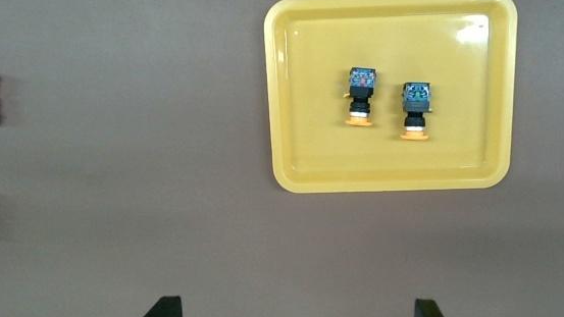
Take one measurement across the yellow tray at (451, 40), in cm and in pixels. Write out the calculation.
Actual size ≈ 33.0 cm
Edge pixels: (268, 95), (512, 88)
Size in the image = √((512 − 268)² + (95 − 88)²) = 244 px
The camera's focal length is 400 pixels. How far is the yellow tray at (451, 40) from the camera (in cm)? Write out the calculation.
Depth = focal length × actual size ÷ size in the image = 400 × 33.0 ÷ 244 = 54.1 cm
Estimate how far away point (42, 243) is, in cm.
63.0
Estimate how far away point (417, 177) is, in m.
0.57
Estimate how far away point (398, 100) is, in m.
0.56
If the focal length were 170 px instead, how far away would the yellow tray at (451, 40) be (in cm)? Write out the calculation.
Depth = focal length × actual size ÷ size in the image = 170 × 33.0 ÷ 244 = 23.0 cm
